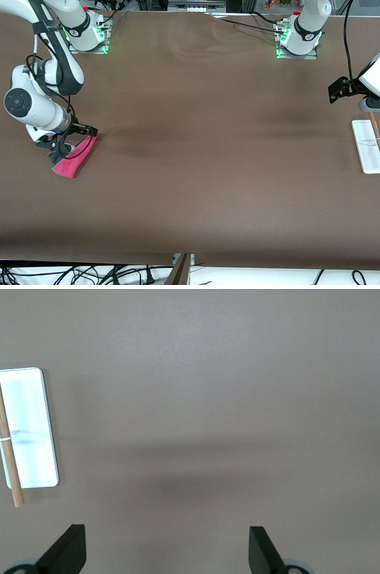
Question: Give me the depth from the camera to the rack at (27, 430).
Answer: ~0.553 m

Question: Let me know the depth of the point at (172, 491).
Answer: ~0.580 m

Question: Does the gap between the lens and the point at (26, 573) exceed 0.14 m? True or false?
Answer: false

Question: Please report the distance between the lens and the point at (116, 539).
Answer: ~0.604 m

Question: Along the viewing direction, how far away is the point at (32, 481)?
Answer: ~0.576 m

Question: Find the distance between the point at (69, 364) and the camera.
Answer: ~0.529 m

